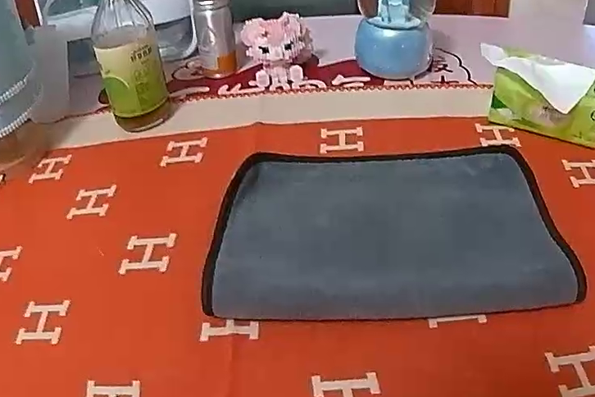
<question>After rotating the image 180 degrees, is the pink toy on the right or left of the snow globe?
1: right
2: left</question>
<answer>1: right</answer>
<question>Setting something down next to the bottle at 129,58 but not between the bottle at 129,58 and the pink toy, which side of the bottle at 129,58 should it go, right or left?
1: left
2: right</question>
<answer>1: left</answer>
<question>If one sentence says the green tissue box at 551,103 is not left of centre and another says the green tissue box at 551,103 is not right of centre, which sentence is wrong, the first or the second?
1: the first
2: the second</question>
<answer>2: the second</answer>
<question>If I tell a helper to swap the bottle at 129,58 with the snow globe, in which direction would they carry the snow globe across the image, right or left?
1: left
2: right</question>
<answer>1: left</answer>
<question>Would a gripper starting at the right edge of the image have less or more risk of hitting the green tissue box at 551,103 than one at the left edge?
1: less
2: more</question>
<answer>2: more</answer>
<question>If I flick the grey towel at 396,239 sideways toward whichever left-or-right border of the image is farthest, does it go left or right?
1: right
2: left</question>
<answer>2: left</answer>
